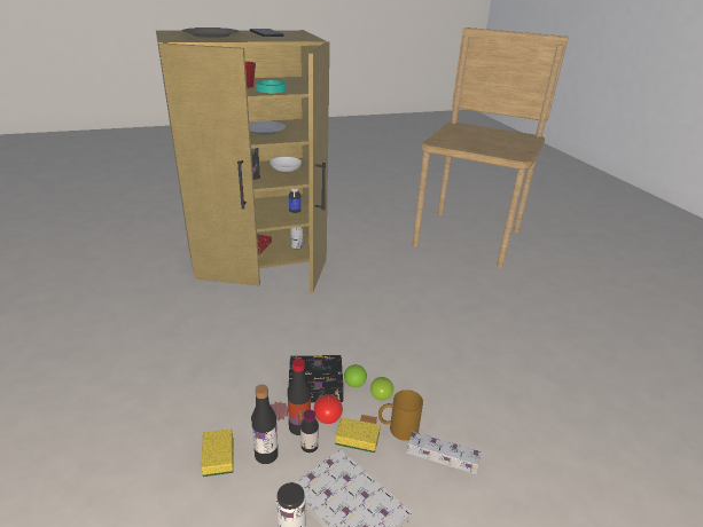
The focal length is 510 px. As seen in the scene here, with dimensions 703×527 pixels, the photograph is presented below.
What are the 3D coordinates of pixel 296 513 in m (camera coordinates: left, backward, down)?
(0.116, -1.047, 0.529)

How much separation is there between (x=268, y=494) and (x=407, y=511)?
12.96 inches

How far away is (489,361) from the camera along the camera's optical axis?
163.8 cm

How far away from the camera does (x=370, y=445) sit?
129.1 centimetres

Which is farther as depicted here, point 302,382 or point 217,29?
point 217,29

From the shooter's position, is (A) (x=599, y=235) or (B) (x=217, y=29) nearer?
(B) (x=217, y=29)

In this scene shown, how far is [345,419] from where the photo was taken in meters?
1.355

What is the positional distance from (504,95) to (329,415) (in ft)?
5.274

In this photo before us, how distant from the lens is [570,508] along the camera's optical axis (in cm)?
118.7

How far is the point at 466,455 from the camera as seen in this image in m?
1.265

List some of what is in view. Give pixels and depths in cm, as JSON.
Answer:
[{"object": "bottle", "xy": [309, 432], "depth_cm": 125.7}, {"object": "mug", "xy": [404, 418], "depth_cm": 130.3}, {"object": "box", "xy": [322, 375], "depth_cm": 146.9}, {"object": "sponge", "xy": [217, 453], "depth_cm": 124.2}]

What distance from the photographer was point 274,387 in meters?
1.495

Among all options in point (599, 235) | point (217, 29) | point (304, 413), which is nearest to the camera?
point (304, 413)

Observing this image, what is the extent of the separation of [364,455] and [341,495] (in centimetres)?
15.5

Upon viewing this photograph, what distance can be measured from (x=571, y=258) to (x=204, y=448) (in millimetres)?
1749

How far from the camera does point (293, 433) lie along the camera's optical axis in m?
1.346

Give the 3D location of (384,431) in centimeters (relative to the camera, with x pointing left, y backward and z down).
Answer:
(-9.0, -136.8, 45.9)

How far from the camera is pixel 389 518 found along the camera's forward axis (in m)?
1.113
